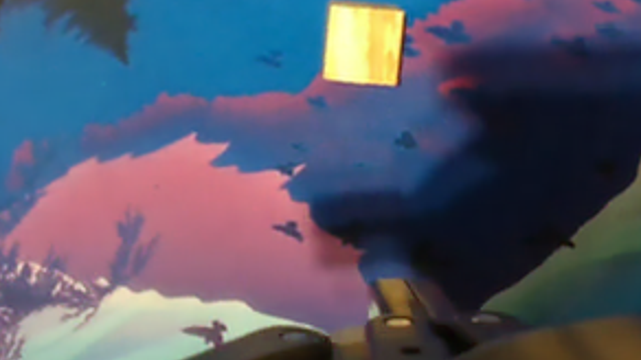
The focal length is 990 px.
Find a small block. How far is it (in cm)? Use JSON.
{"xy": [365, 38], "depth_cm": 38.9}
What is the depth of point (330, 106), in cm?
42.3
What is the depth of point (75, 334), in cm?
45.1
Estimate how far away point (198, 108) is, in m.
0.43
